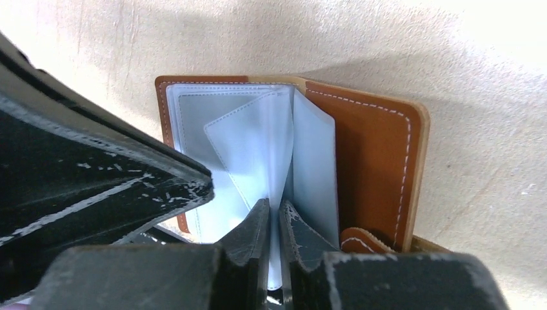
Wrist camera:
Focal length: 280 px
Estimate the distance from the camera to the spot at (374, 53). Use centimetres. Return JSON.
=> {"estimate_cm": 11.5}
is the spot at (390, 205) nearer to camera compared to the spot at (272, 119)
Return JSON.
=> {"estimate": true}
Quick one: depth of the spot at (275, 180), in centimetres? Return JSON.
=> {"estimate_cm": 13.3}
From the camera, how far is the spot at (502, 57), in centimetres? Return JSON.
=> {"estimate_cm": 9.9}
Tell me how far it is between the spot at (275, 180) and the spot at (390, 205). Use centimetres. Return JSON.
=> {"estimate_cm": 5.3}
